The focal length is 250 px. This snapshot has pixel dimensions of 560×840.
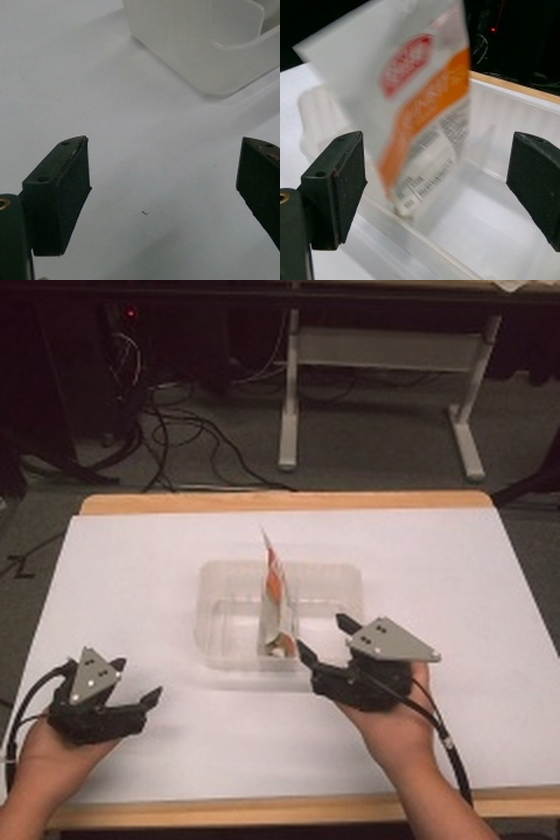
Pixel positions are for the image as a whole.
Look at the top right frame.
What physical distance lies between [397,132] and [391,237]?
0.097 meters

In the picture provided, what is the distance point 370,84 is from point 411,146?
0.056m

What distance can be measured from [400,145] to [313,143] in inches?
4.41

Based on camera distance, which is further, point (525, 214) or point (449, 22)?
point (525, 214)

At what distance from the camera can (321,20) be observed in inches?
45.15

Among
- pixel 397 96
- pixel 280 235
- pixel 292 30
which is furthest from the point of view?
pixel 292 30

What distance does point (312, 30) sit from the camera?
1.127 metres

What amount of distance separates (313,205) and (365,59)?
3.50 inches

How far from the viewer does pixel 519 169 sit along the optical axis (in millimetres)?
95

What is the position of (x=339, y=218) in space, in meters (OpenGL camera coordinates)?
(-0.024, -0.023, -0.073)

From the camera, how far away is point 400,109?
160mm

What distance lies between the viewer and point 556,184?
7.5 cm

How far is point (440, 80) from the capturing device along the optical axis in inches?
7.02

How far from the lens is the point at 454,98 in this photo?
19.7cm

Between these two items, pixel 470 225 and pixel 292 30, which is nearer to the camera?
pixel 470 225

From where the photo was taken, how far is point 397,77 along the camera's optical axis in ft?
0.497

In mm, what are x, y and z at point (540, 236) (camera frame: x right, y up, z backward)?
(106, -85, -224)
